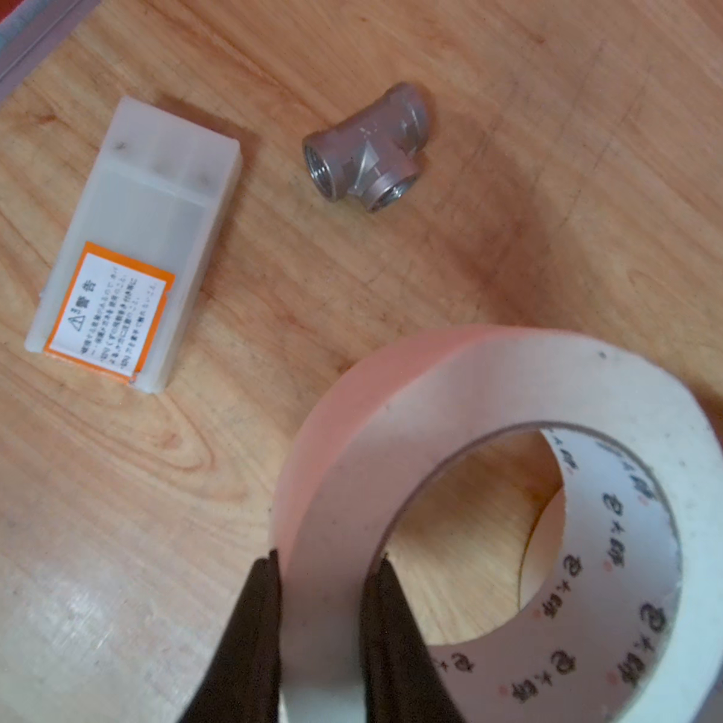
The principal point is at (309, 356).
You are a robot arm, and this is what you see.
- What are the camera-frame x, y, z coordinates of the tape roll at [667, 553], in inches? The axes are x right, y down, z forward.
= [3.1, 1.7, 3.5]
